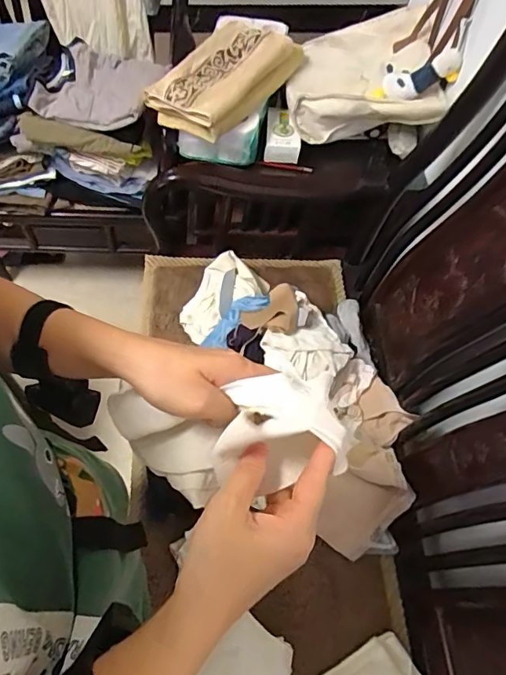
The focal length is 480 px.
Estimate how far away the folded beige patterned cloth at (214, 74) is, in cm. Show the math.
Edge pixels: (167, 128), (279, 33)
Physical size ≈ 33.1 cm
Apparent size = sqrt((279 - 167)^2 + (128 - 33)^2) = 147 px
Distance = focal length * physical size / apparent size = 480 * 33.1 / 147 = 108.1 cm
